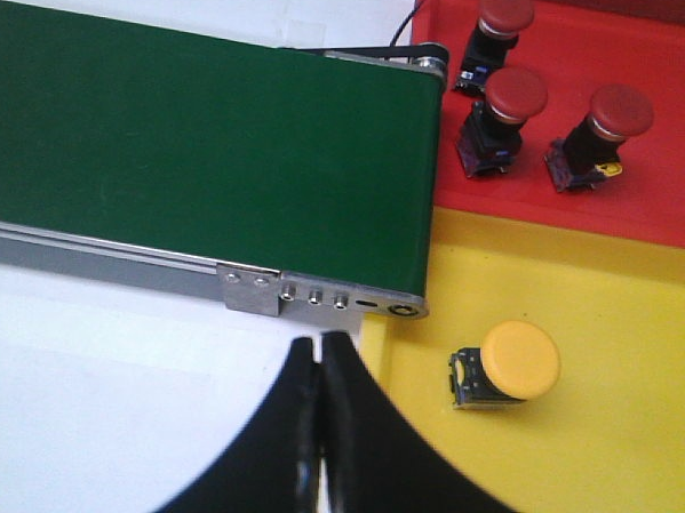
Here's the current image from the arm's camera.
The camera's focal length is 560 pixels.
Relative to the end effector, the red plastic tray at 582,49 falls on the right.
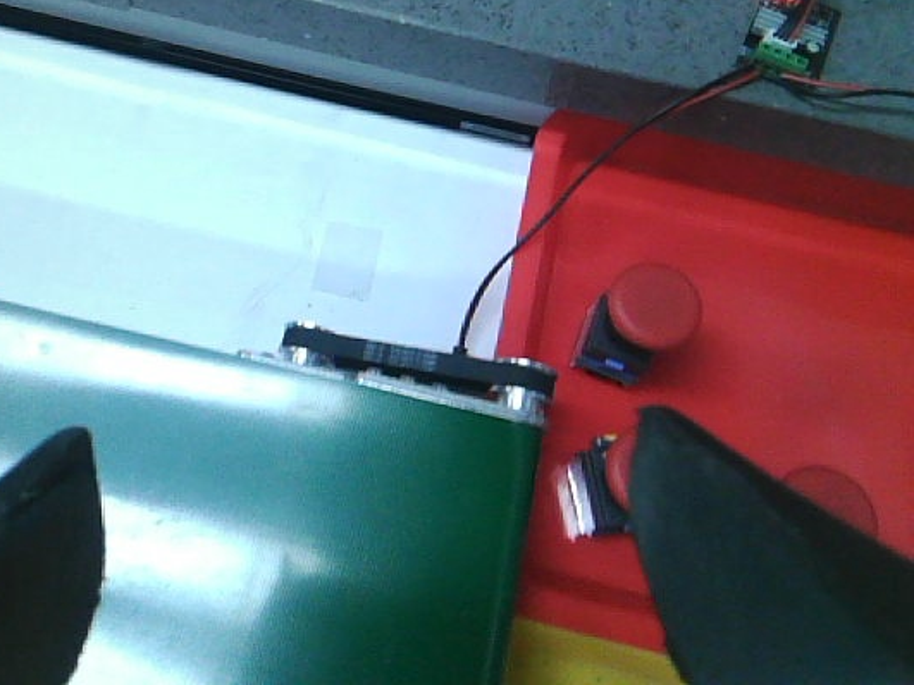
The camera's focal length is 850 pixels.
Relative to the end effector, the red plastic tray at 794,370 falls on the right.
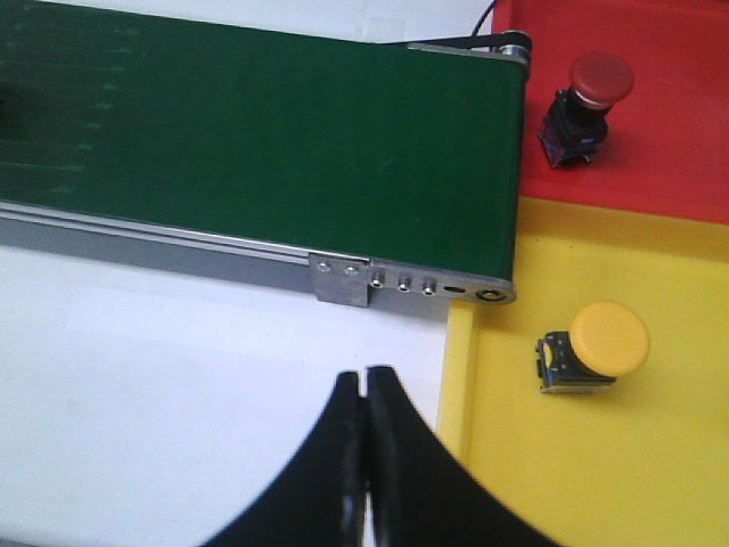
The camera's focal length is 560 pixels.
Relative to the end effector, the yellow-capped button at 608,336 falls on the right.
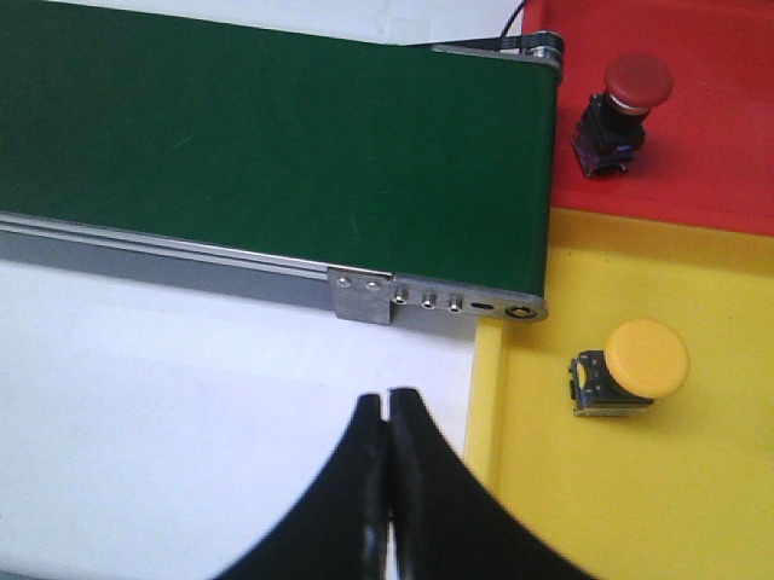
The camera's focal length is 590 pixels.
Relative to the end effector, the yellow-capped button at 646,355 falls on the right.
